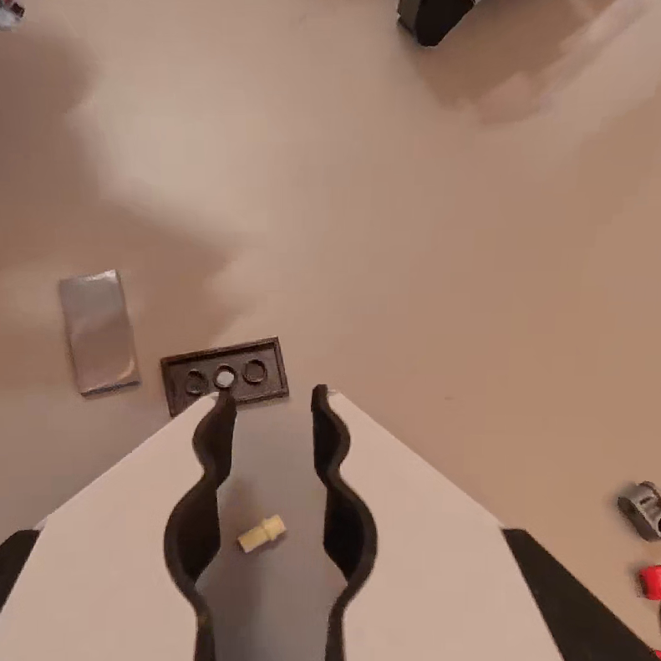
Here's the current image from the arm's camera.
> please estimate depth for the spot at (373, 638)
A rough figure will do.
3 inches
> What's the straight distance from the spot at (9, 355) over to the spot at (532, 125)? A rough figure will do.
6 inches
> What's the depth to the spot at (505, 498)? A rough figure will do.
7 inches
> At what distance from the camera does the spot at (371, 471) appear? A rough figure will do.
4 inches
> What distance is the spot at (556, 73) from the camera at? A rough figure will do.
9 inches
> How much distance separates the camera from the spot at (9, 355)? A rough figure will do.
7 inches
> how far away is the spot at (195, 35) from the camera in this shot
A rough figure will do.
8 inches
